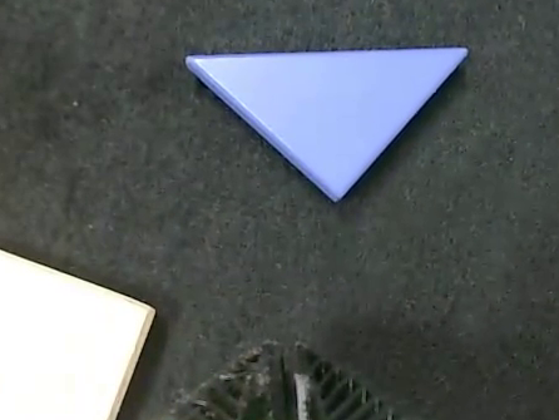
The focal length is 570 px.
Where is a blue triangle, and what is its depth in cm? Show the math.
Position in the image: (330, 105)
Edge pixels: (326, 52), (331, 200)
Apparent size = sqrt((331 - 326)^2 + (200 - 52)^2) = 148 px
Physical size: about 3.4 cm
Depth = focal length * physical size / apparent size = 570 * 3.4 / 148 = 13.1 cm
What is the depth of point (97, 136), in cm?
13.9
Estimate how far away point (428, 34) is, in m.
0.14
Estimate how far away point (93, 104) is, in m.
0.14
